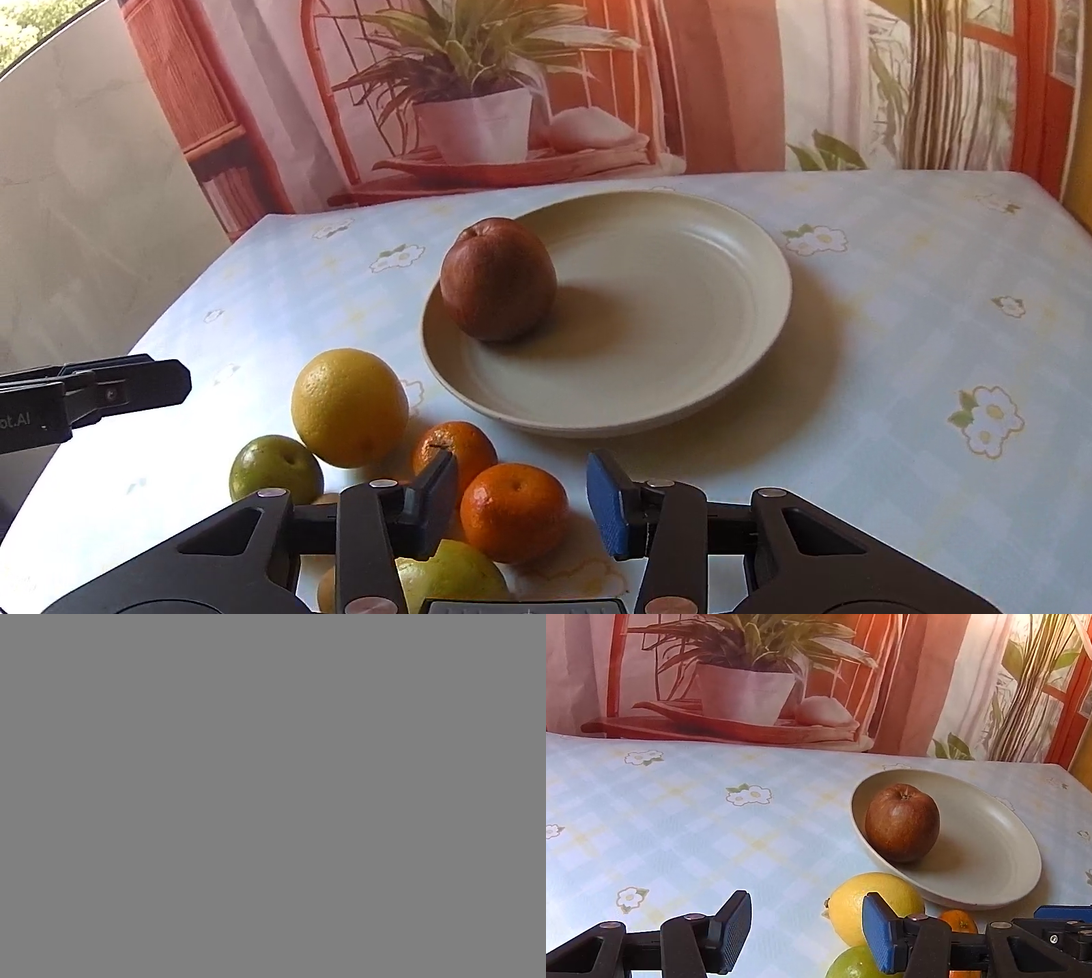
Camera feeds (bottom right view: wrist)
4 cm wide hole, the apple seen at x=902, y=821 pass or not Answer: no
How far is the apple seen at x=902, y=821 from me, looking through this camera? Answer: roughly 29.3 cm
